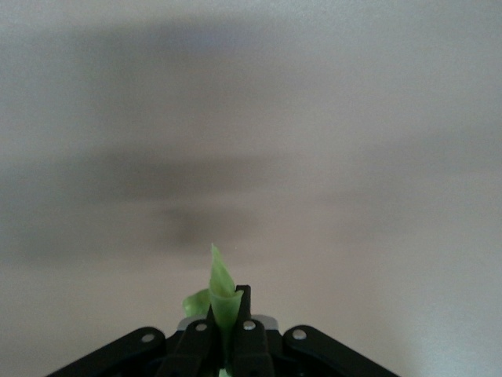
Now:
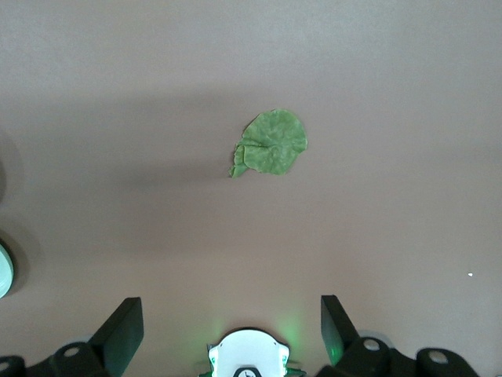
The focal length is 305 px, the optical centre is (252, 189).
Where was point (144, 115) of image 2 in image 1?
[32, 142]
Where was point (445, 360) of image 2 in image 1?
on the gripper
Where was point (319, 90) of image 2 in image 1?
[354, 86]
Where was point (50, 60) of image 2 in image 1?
out of view
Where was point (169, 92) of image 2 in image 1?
[69, 98]
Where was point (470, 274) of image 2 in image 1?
out of view
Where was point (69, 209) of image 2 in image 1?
out of view
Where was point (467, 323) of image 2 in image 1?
out of view
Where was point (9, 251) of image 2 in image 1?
out of view
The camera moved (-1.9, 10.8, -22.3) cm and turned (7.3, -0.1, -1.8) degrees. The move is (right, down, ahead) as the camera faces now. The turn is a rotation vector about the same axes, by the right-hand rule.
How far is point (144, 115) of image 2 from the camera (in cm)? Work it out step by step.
Same point in image 1: (32, 142)
Lens distortion: small
Without the rotation = (32, 142) rotated by (-7.3, 0.1, 1.8) degrees = (37, 174)
Parallax in x = 37 - 144 = -107 px
Pixels from centre = 37 - 252 = -215 px
Depth = (focal length × move right - pixels from centre × move ahead) / parallax = (305 × (-1.9) - (-215) × (-22.3)) / (-107) = (-579.5 - 4794.5) / (-107) = -5374 / (-107) = 50.2 cm
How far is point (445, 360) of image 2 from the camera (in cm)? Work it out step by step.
Same point in image 1: it moves with the camera, so can't triangulate
Depth ≈ 9.2 cm
